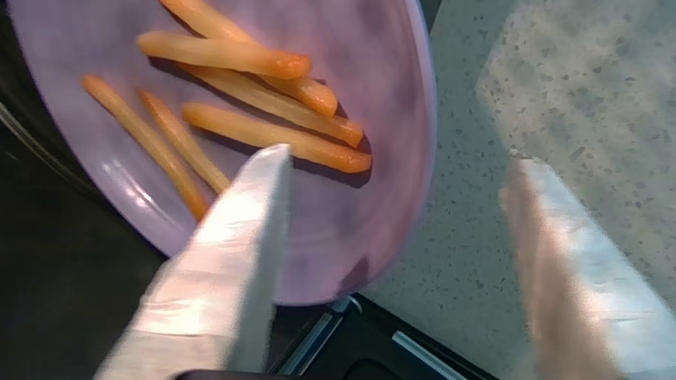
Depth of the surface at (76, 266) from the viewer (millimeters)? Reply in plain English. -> Maybe 265 millimetres.
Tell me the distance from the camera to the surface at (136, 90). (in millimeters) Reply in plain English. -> The surface at (136, 90) sits about 207 millimetres away.
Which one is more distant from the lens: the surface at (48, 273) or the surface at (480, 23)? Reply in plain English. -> The more distant is the surface at (48, 273).
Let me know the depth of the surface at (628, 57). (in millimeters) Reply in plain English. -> Somewhere near 171 millimetres.
